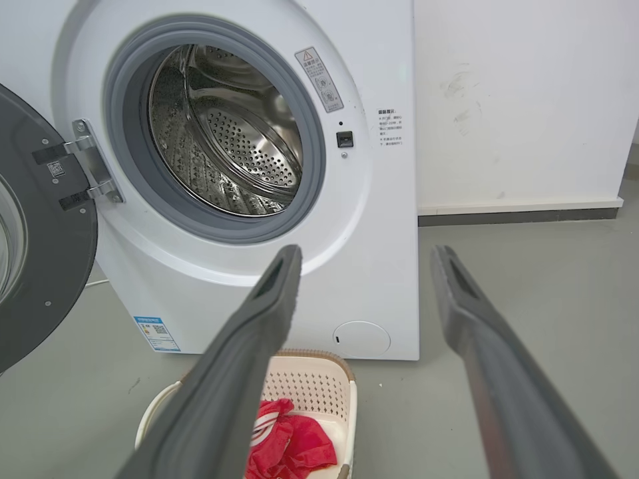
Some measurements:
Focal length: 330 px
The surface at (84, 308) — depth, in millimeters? The camera is 1080 millimeters from the surface at (84, 308).
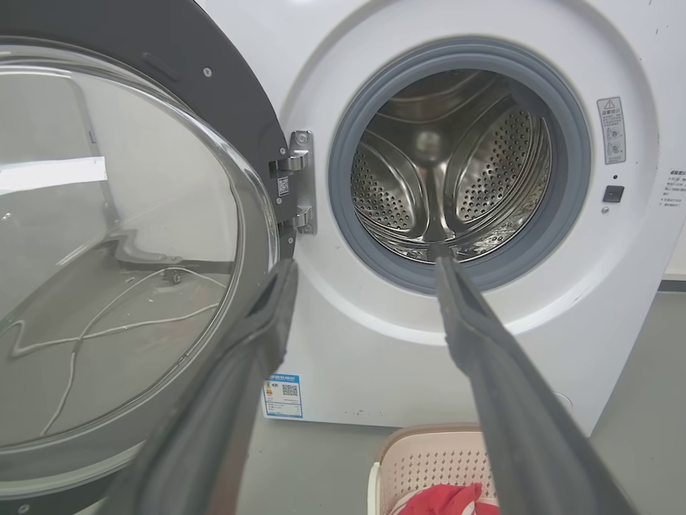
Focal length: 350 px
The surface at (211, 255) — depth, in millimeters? The camera is 359 millimeters from the surface at (211, 255).
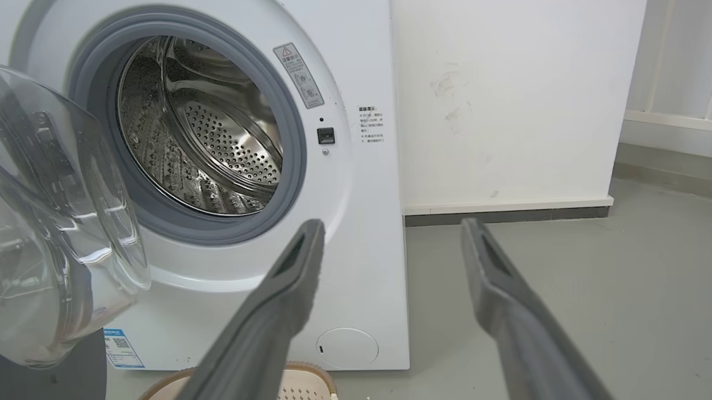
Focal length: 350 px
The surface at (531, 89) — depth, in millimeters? The camera is 954 millimeters from the surface at (531, 89).
